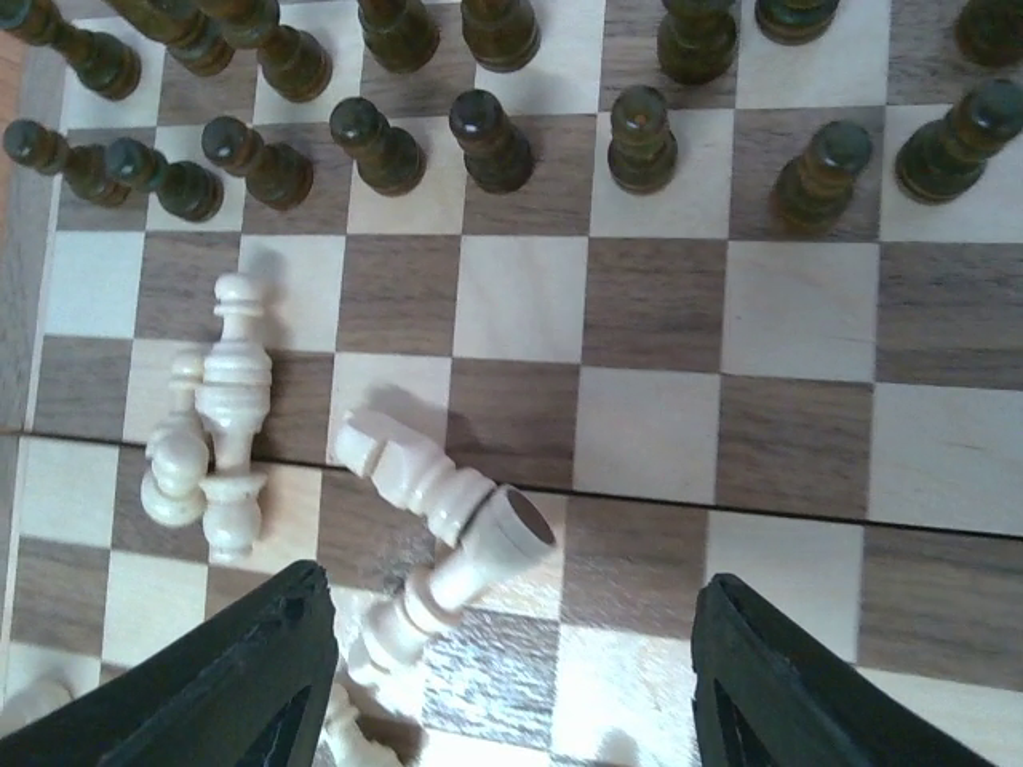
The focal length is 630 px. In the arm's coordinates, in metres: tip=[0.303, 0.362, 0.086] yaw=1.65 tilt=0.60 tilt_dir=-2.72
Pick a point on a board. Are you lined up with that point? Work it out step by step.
Board: at (672, 432)
Where the gripper would land if lowered vertically: (559, 550)
Offset right in the picture ≈ 0.024 m
Offset up in the picture ≈ 0.024 m
Picture right, in the arm's axes = (cos(yaw), sin(yaw)) = (cos(1.65), sin(1.65)) = (-0.079, 0.997)
Picture up, in the arm's axes = (-sin(yaw), cos(yaw)) = (-0.997, -0.079)
Move = offset right × picture right + offset up × picture up = 0.024 × (-0.079, 0.997) + 0.024 × (-0.997, -0.079) = (-0.026, 0.022) m
Target = tip + move = (0.303, 0.362) + (-0.026, 0.022) = (0.277, 0.384) m
Length of the move = √((-0.026)² + 0.022²) = 0.034 m
Lined up (within 0.02 m)? 0.034 ≥ 0.02, so no
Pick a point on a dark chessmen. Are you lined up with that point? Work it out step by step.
Dark chessmen: at (488, 141)
Where the gripper would land if lowered vertically: (559, 550)
Offset right in the picture ≈ -0.010 m
Offset up in the picture ≈ 0.084 m
Picture right, in the arm's axes = (cos(yaw), sin(yaw)) = (cos(1.65), sin(1.65)) = (-0.079, 0.997)
Picture up, in the arm's axes = (-sin(yaw), cos(yaw)) = (-0.997, -0.079)
Move = offset right × picture right + offset up × picture up = -0.010 × (-0.079, 0.997) + 0.084 × (-0.997, -0.079) = (-0.083, -0.017) m
Target = tip + move = (0.303, 0.362) + (-0.083, -0.017) = (0.220, 0.345) m
Length of the move = √((-0.083)² + (-0.017)²) = 0.085 m
Lined up (within 0.02 m)? 0.085 ≥ 0.02, so no
